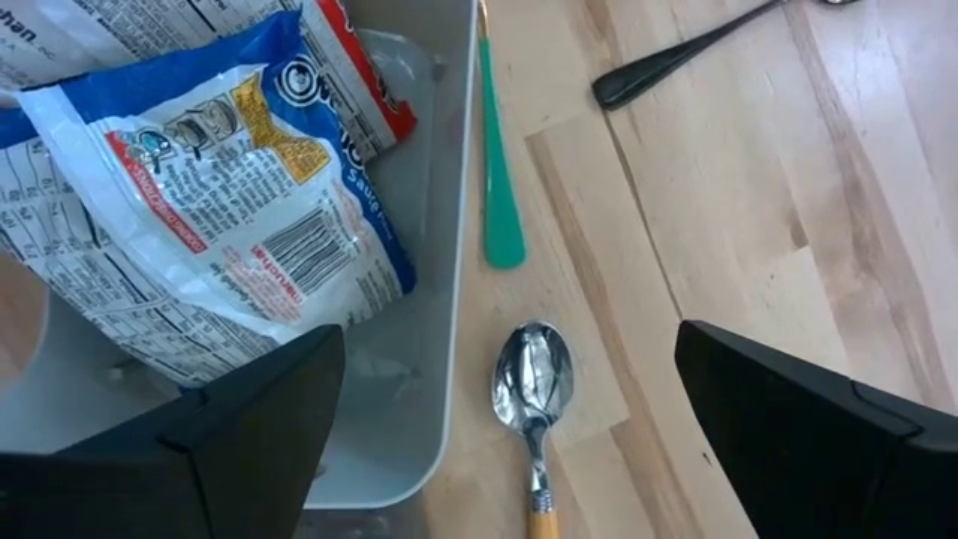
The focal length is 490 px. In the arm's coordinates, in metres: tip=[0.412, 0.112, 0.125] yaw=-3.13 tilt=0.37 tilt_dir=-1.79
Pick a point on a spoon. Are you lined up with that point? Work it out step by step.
Spoon: at (533, 367)
Going straight down, the gripper lands at: (474, 302)
Gap right in the image ≈ 0.026 m
Gap up in the image ≈ -0.028 m
Image right, in the arm's axes = (cos(yaw), sin(yaw)) = (cos(-3.13), sin(-3.13)) = (-1.000, -0.012)
Image up, in the arm's axes = (-sin(yaw), cos(yaw)) = (0.012, -1.000)
Move = gap right * image right + gap up * image up = 0.026 * (-1.000, -0.012) + (-0.028) * (0.012, -1.000) = (-0.026, 0.028) m
New position = tip + move = (0.412, 0.112) + (-0.026, 0.028) = (0.386, 0.140) m
Length of the move = sqrt((-0.026)^2 + 0.028^2) = 0.038 m
Lined up (within 0.02 m)? 0.038 >= 0.02, so no
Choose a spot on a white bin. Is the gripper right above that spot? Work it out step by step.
White bin: at (65, 403)
Going straight down, the gripper lands at: (474, 302)
Gap right in the image ≈ -0.145 m
Gap up in the image ≈ -0.029 m
Image right, in the arm's axes = (cos(yaw), sin(yaw)) = (cos(-3.13), sin(-3.13)) = (-1.000, -0.012)
Image up, in the arm's axes = (-sin(yaw), cos(yaw)) = (0.012, -1.000)
Move = gap right * image right + gap up * image up = -0.145 * (-1.000, -0.012) + (-0.029) * (0.012, -1.000) = (0.145, 0.031) m
New position = tip + move = (0.412, 0.112) + (0.145, 0.031) = (0.557, 0.143) m
Length of the move = sqrt(0.145^2 + 0.031^2) = 0.148 m
Lined up (within 0.02 m)? 0.148 >= 0.02, so no
